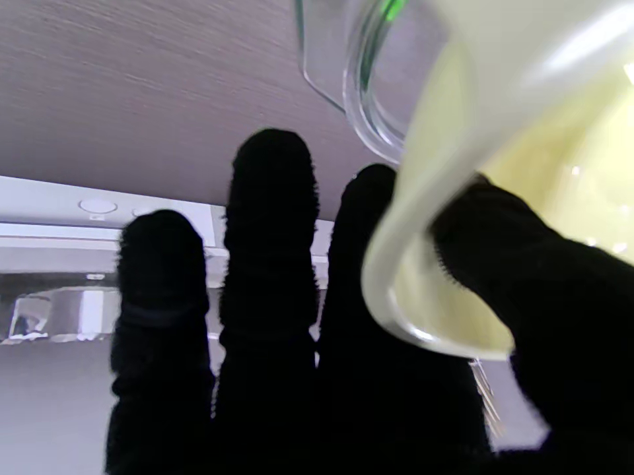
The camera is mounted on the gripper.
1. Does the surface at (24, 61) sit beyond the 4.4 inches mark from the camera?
yes
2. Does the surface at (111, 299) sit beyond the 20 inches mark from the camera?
no
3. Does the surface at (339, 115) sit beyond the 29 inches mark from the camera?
no
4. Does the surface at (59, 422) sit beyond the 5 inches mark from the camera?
yes
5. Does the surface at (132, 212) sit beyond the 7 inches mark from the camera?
yes
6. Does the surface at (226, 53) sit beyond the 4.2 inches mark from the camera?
yes
